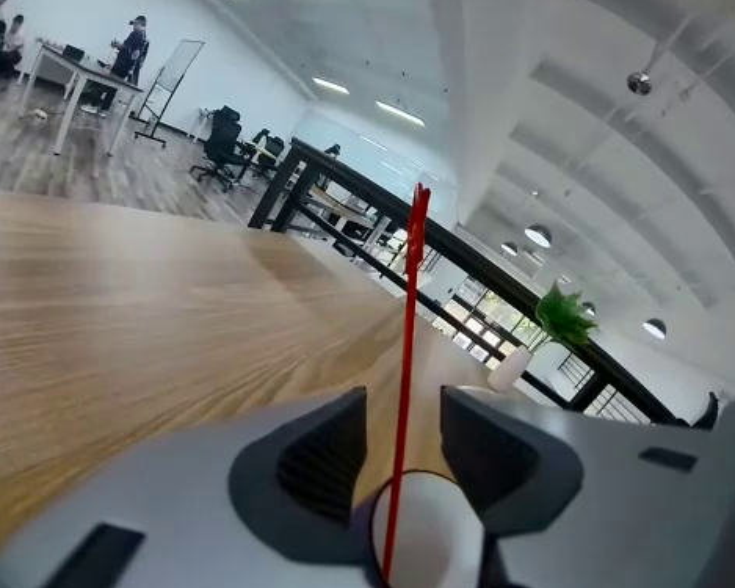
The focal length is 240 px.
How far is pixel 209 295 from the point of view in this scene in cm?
31.5

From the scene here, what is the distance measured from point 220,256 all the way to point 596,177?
4761 mm

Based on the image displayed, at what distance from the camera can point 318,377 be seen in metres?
0.310

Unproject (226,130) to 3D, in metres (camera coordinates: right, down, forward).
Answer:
(-2.082, -2.240, 2.717)

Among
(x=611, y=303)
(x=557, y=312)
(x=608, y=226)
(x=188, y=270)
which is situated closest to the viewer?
(x=188, y=270)

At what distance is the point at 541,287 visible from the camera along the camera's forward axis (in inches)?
205.83

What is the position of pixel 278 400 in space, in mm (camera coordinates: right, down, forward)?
(-97, 115, 245)

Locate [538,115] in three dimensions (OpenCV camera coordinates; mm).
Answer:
(2424, -2576, 2328)

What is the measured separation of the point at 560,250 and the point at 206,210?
724.6 centimetres

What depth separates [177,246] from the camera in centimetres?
34.9

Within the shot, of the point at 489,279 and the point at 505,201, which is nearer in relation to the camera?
the point at 489,279

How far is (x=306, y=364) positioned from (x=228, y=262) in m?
0.246

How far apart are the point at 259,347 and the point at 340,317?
198 millimetres

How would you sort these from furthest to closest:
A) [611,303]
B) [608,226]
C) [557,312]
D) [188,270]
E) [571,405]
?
[611,303] > [608,226] > [571,405] > [557,312] > [188,270]

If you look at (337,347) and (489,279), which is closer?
(337,347)

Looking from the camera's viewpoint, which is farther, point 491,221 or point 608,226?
point 491,221

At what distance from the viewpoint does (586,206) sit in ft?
10.459

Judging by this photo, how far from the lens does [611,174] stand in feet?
7.142

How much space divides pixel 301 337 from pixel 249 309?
0.288 ft

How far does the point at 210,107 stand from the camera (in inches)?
153.25

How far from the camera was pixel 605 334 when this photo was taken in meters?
4.644

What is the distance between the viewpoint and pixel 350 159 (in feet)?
16.403

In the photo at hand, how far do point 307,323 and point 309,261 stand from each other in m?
0.277
